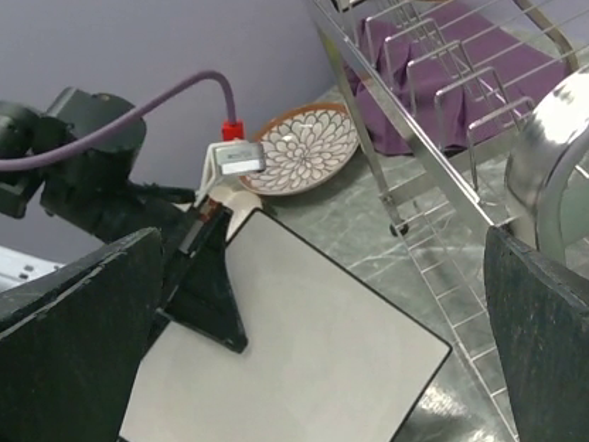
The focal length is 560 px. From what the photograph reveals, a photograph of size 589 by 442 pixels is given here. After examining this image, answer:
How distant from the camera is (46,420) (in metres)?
0.098

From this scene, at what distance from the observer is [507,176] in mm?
174

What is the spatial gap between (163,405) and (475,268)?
0.356m

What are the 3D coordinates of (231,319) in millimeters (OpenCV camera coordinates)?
(-52, 81, 478)

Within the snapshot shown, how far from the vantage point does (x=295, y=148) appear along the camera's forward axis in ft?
2.935

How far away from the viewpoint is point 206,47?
88.1cm

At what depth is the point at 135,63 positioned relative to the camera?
2.731 feet

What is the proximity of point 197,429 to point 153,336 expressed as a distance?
0.276ft

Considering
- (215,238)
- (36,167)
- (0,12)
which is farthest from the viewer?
(0,12)

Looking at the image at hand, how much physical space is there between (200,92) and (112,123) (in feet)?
1.721

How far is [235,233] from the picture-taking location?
485 mm

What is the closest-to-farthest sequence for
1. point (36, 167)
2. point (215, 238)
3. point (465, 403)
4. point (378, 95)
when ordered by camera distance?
point (378, 95), point (36, 167), point (215, 238), point (465, 403)

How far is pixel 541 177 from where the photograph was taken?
161 mm

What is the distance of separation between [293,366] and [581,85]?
378mm

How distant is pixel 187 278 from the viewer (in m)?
0.467

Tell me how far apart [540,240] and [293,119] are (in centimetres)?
76.7

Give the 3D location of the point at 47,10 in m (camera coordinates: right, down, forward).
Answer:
(-0.329, -0.280, 0.743)

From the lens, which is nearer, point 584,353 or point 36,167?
point 584,353

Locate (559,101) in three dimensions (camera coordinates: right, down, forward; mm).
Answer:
(79, -35, 157)

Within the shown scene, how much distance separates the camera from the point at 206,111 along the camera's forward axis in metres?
0.924

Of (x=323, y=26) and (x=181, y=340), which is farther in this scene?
(x=181, y=340)

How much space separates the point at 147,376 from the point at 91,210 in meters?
0.143

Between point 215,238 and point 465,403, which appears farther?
point 465,403
